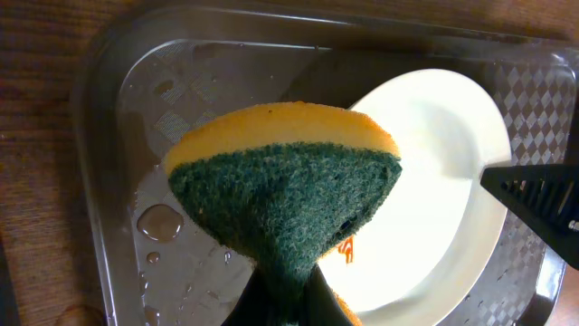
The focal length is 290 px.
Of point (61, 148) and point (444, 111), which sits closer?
point (61, 148)

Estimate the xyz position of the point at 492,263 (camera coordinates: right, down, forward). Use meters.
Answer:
(0.193, 0.096, 0.278)

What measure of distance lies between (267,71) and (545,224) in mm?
199

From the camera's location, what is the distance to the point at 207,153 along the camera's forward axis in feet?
0.237

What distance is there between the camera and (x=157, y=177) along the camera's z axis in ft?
0.464

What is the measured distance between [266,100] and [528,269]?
0.341 meters

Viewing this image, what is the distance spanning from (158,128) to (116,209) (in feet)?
0.141

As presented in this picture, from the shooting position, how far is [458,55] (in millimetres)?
206

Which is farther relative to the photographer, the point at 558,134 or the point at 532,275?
the point at 532,275

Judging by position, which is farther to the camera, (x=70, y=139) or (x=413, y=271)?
(x=413, y=271)

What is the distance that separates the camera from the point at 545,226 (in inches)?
7.35

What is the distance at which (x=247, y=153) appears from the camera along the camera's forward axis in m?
0.070

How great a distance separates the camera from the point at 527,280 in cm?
31.4

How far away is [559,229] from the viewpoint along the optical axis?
0.597 feet

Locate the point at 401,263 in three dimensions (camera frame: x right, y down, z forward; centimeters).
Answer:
(8.4, 7.6, 22.3)

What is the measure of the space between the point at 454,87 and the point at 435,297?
0.163 meters

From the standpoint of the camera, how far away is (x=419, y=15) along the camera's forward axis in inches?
7.37
